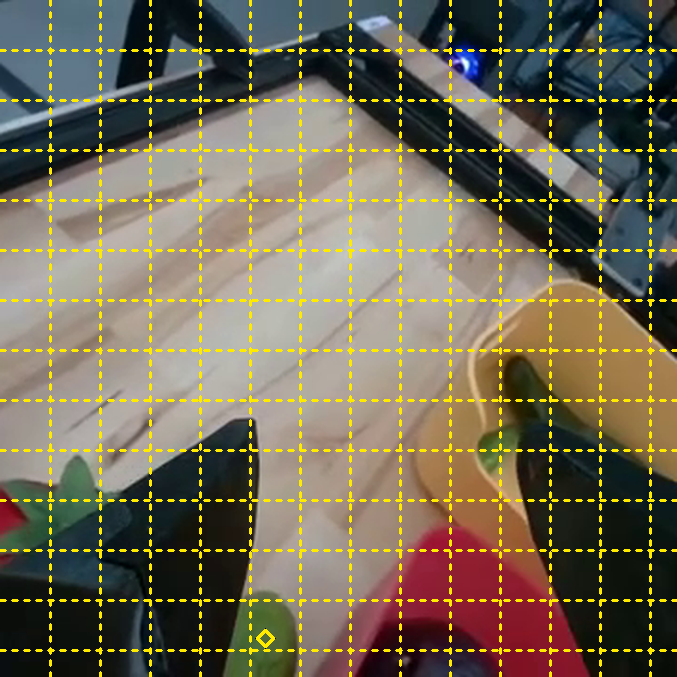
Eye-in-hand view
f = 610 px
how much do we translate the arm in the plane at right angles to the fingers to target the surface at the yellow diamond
left by 0.034 metres and down by 0.112 metres
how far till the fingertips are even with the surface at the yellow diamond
0.066 metres
